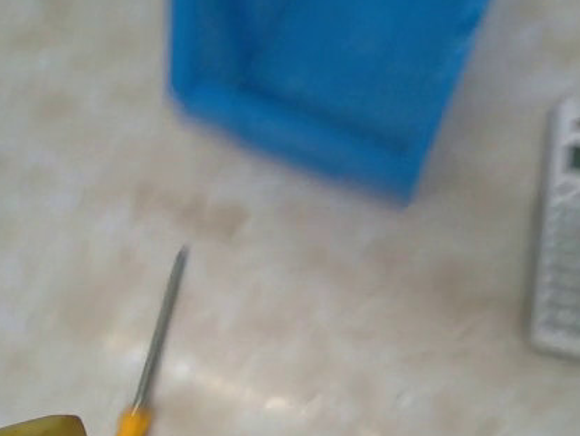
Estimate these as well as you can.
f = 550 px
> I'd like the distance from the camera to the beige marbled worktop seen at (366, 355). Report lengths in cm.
Approximately 31.8 centimetres.
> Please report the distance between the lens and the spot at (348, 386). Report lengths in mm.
That's 313 millimetres.
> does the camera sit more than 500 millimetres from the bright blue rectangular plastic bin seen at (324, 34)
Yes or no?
no
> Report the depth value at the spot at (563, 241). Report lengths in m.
Depth: 0.318 metres.
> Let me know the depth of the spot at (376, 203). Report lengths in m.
0.351 metres from the camera.
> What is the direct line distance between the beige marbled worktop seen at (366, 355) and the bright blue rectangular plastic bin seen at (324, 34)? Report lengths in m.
approx 0.226 metres
